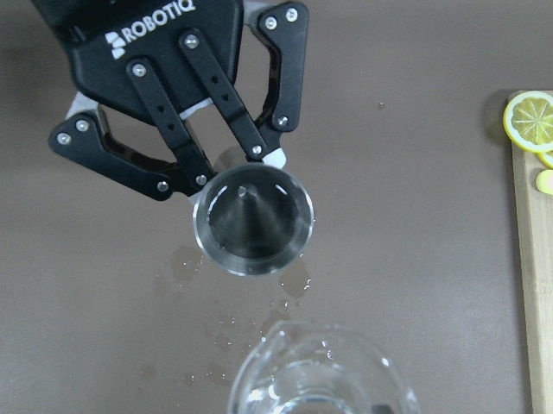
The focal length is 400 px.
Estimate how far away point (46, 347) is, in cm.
33.8
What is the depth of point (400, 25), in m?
0.388
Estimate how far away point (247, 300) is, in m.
0.357
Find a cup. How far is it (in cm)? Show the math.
Position in the image: (309, 368)
Opposite edges: (241, 367), (395, 367)
Size in the image = 395 − 241 = 154 px
True size ≈ 14.1 cm
Distance = focal length × true size ÷ size in the image = 400 × 14.1 ÷ 154 = 36.6 cm
